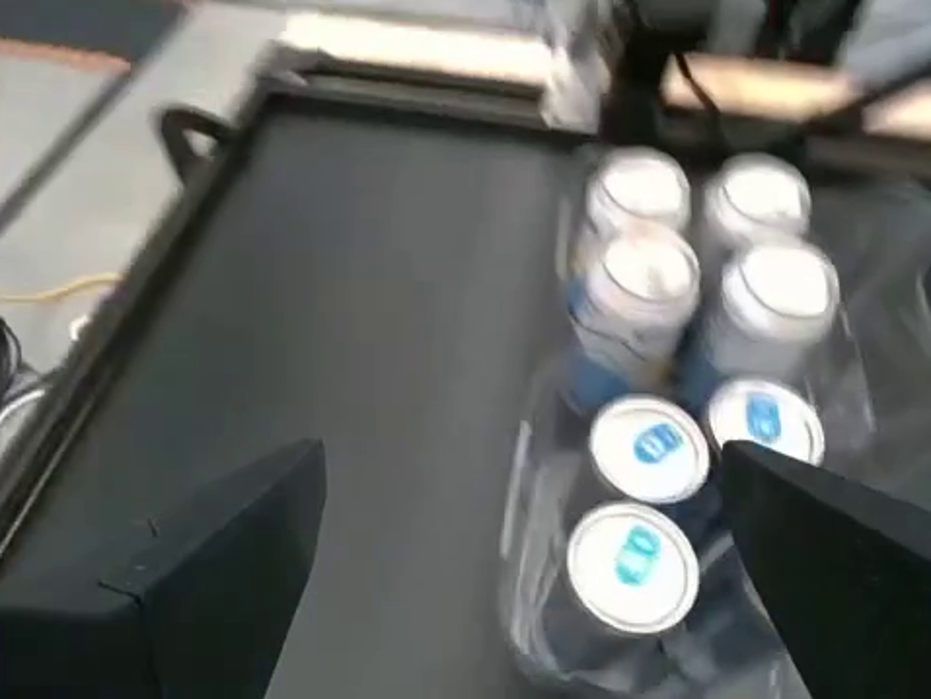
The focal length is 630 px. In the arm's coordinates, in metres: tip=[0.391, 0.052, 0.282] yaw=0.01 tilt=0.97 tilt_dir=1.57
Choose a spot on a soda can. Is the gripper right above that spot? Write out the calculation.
Soda can: pixel (770, 318)
Where the gripper would land: below the image
Gap right in the image ≈ 0.149 m
Gap up in the image ≈ 0.167 m
Image right, in the arm's axes = (cos(yaw), sin(yaw)) = (cos(0.01), sin(0.01)) = (1.000, 0.010)
Image up, in the arm's axes = (-sin(yaw), cos(yaw)) = (-0.010, 1.000)
Move = gap right × image right + gap up × image up = 0.149 × (1.000, 0.010) + 0.167 × (-0.010, 1.000) = (0.147, 0.168) m
New position = tip + move = (0.391, 0.052) + (0.147, 0.168) = (0.538, 0.220) m
Distance to move = √(0.147² + 0.168²) = 0.223 m
Lined up (within 0.02 m)? 0.223 ≥ 0.02, so no
